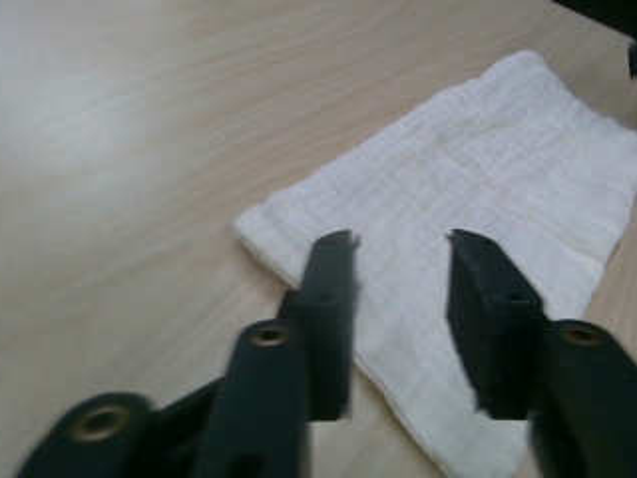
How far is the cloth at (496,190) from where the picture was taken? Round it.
I'd estimate 24 centimeters.

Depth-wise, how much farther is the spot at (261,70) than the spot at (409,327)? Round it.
Roughly 11 centimeters.

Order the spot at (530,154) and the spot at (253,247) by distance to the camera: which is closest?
The spot at (253,247) sits closer.

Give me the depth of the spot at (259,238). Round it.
The spot at (259,238) sits about 19 centimeters away.

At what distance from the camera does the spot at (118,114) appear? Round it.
25 centimeters from the camera.

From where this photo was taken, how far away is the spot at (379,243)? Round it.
Around 21 centimeters.

